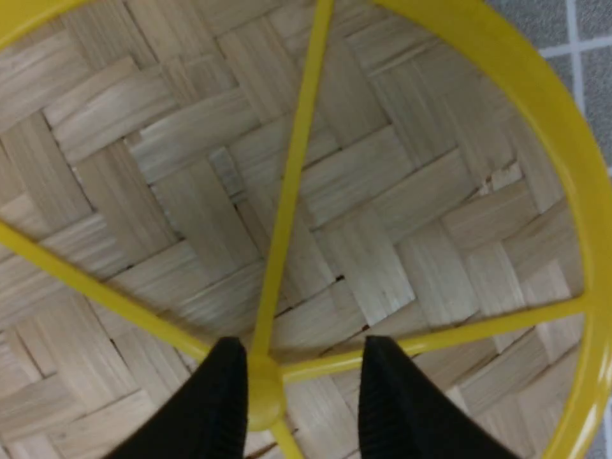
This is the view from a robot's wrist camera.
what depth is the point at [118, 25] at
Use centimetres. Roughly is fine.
Maybe 15 centimetres.
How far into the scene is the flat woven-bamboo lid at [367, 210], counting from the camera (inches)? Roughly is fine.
6 inches or so.
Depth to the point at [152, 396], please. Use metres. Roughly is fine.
Around 0.16 metres.
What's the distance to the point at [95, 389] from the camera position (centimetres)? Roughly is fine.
That's 16 centimetres.
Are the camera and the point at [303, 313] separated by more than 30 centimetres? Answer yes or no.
no
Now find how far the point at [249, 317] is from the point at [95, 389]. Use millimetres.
Looks like 46 millimetres.
